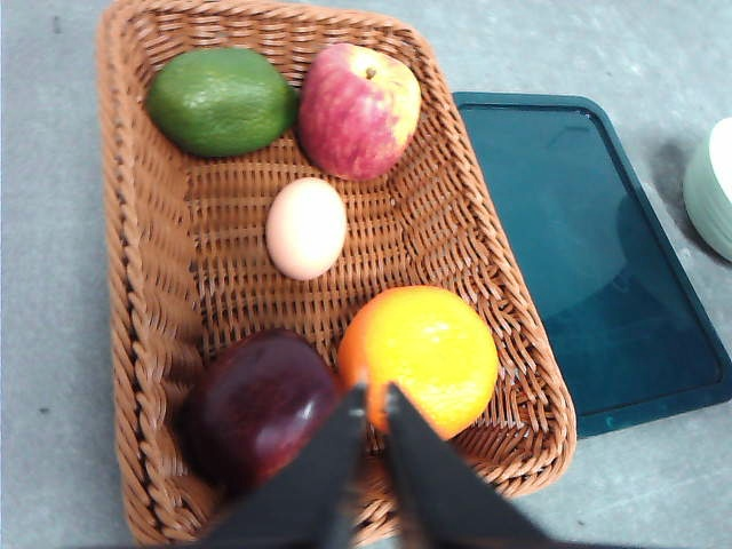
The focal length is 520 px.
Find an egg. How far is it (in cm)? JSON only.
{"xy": [305, 217], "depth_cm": 27.1}
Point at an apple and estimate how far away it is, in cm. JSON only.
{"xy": [359, 97], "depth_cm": 28.2}
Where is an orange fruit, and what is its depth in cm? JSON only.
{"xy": [418, 337], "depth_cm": 23.6}
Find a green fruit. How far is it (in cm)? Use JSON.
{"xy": [220, 102], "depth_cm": 27.7}
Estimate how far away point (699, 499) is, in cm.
32.5
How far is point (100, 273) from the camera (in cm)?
27.9
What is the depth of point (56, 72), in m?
0.33
